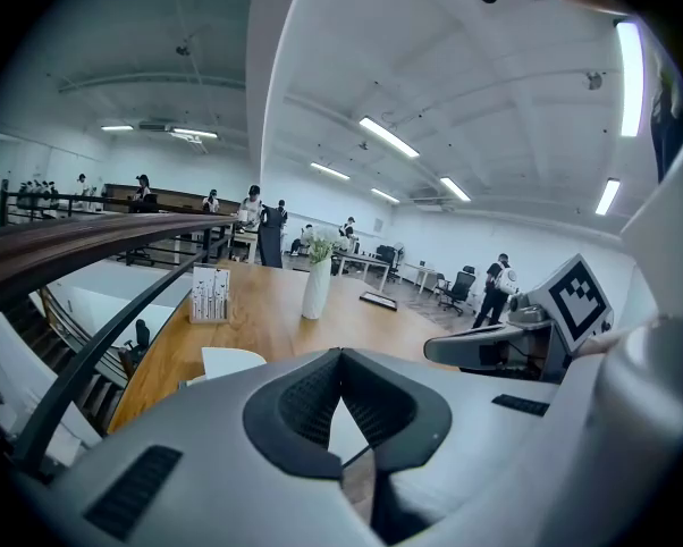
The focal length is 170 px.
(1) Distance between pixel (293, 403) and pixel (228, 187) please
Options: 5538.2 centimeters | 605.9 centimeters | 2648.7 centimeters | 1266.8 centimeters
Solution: 605.9 centimeters
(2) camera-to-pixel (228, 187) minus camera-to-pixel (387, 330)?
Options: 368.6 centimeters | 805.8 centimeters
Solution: 368.6 centimeters
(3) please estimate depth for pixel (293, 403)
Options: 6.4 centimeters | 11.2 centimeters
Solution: 6.4 centimeters
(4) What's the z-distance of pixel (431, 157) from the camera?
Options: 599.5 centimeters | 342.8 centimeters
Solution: 342.8 centimeters
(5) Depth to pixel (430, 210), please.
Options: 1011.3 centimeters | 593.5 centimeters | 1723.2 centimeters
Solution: 593.5 centimeters
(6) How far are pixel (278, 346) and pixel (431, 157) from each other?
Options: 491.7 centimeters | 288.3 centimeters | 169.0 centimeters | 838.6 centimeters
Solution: 491.7 centimeters
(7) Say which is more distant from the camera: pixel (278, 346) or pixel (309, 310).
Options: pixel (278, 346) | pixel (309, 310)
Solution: pixel (309, 310)
